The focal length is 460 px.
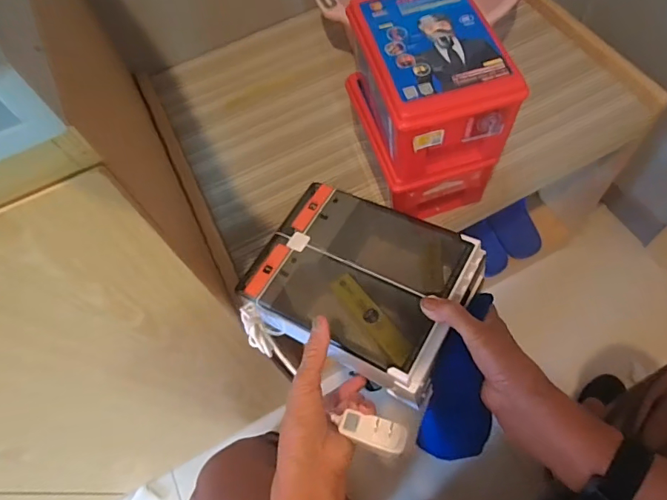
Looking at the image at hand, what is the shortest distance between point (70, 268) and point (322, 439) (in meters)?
0.236

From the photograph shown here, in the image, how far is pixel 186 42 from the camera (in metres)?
0.784

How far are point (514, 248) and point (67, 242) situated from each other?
85.7cm

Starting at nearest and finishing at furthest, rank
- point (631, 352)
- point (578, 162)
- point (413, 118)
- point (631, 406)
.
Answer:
point (413, 118)
point (631, 406)
point (578, 162)
point (631, 352)

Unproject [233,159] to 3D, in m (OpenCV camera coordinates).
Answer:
(-0.153, -0.140, 0.715)

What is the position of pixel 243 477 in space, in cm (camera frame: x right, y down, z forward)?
(-9.6, 24.4, 50.1)

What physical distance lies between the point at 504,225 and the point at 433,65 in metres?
0.602

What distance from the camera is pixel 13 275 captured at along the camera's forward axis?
32.9 cm

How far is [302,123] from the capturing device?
737 mm

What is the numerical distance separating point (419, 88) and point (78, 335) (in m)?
0.382

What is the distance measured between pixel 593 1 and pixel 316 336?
89.9 centimetres

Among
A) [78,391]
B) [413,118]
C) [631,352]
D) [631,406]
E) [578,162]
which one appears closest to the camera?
[413,118]

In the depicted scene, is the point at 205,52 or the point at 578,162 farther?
the point at 205,52

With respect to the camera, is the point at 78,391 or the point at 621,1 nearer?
the point at 78,391

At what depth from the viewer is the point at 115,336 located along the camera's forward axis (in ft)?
1.440

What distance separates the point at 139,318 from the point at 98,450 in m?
0.365

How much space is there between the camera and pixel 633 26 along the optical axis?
0.842 meters

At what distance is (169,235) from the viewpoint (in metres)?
0.590

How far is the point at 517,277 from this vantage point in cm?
103.7

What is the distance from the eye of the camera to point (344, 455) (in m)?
0.394

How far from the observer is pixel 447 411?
1.467 ft

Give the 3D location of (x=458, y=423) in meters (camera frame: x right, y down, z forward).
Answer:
(0.121, 0.167, 0.439)

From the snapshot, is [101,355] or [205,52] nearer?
[101,355]
